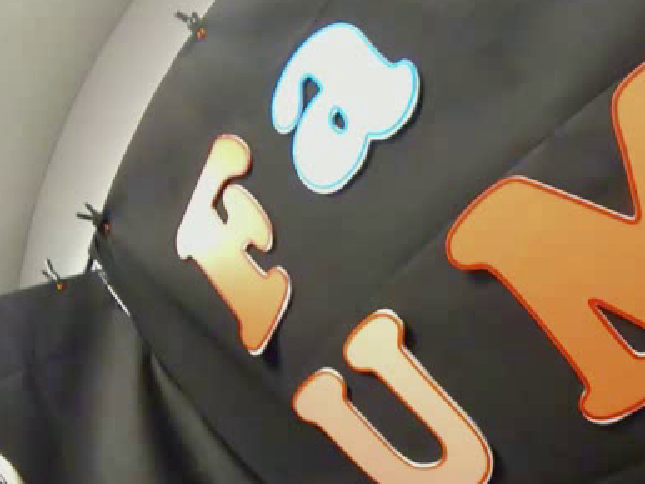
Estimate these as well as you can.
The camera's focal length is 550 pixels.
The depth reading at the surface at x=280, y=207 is 846 mm.
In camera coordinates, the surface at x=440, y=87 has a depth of 647 mm.
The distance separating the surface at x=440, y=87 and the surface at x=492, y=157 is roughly 135 mm.
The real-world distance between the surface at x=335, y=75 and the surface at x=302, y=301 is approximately 386 mm.
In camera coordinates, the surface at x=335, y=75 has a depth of 772 mm.
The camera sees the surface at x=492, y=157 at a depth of 591 mm.
